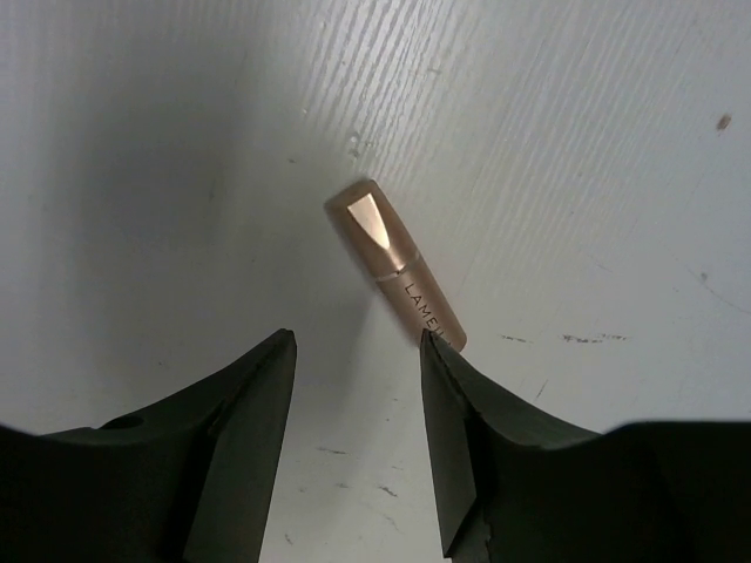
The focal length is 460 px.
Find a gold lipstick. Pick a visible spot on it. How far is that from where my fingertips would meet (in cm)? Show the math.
Where the fingertips would meet: at (356, 339), depth ~ 14.9 cm
Gold lipstick: at (360, 211), depth ~ 16.3 cm
Forward = object depth - fingertip depth = 16.3 - 14.9 = 1.4 cm
Right of the fingertips ~ 0.1 cm
Down from the fingertips ~ -4.4 cm
Straight-line distance = sqrt(forward**2 + right**2 + down**2) = sqrt(1.4**2 + 0.1**2 + (-4.4)**2) = 4.6 cm
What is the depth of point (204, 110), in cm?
15.4
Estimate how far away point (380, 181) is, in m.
0.17
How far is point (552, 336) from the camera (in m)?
0.22
